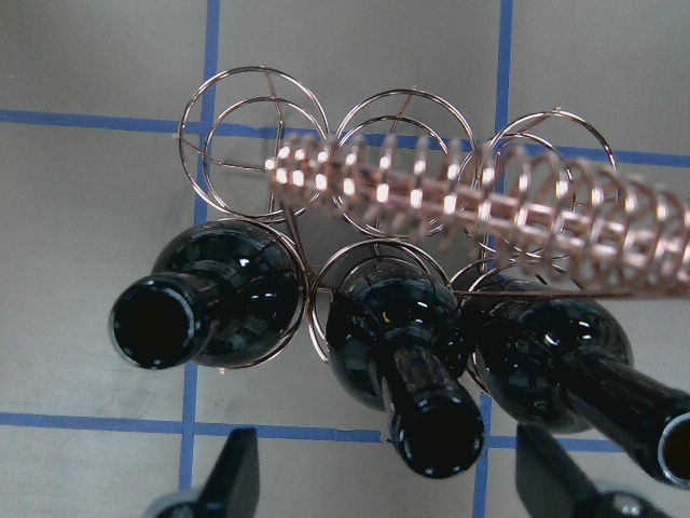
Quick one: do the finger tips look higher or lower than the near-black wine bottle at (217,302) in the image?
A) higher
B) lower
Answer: B
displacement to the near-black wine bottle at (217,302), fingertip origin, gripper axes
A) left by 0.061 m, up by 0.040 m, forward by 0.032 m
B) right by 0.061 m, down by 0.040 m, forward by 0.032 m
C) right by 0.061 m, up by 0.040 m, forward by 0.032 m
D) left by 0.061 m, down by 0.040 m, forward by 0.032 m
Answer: A
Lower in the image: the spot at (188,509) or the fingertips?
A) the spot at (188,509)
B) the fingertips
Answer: A
